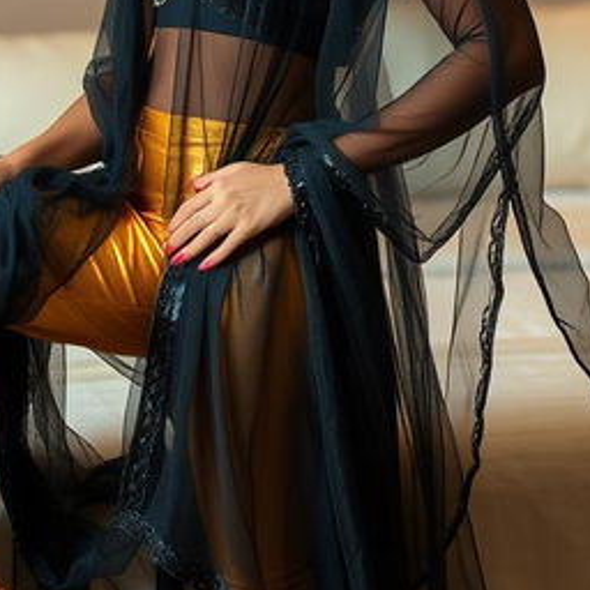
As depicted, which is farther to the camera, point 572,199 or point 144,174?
point 572,199

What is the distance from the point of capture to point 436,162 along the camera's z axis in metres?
2.26

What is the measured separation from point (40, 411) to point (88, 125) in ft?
1.05

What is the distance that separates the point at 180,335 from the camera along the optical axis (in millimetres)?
2193

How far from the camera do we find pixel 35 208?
2.20m

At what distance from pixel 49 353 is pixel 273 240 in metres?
0.34

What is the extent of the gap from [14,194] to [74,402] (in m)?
0.41

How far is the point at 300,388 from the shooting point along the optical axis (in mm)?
2204

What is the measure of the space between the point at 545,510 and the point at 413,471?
0.74ft

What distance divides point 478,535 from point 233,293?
45cm

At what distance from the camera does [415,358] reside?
2.29m

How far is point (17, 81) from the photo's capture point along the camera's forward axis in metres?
3.81

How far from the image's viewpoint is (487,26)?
2.15 metres

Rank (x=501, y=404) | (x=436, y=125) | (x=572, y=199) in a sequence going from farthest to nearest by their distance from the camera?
(x=572, y=199) > (x=501, y=404) > (x=436, y=125)

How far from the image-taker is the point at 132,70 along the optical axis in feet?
7.72

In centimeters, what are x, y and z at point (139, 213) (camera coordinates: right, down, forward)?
(-16, -8, 230)

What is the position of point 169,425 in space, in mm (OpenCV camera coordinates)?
(-125, 130, 2225)

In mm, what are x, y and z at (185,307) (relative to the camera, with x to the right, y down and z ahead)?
(-107, 12, 2191)

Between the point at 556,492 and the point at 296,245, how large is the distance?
483 millimetres

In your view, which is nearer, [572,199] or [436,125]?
[436,125]

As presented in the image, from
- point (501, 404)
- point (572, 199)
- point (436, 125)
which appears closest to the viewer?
point (436, 125)

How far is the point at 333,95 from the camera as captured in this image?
2.22m
